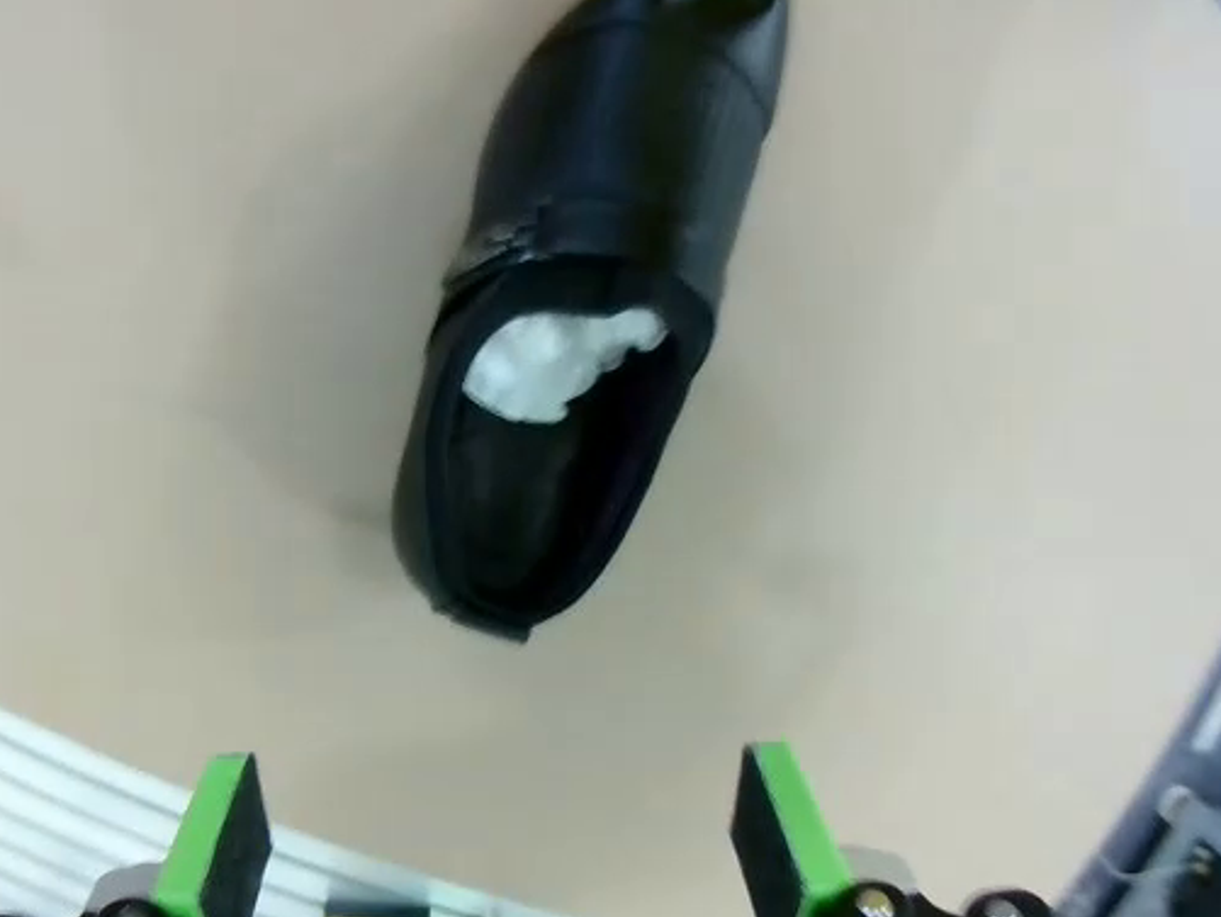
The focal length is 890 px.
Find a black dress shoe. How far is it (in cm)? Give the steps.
Position in the image: (621, 152)
Edges: (469, 236), (718, 303)
Size in pixels = sqrt((718 - 469)^2 + (303 - 236)^2) = 258 px
Real size: about 7.7 cm
Distance = focal length * real size / size in pixels = 890 * 7.7 / 258 = 26.6 cm
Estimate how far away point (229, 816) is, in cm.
12.1
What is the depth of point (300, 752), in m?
0.374
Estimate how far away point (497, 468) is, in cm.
28.1
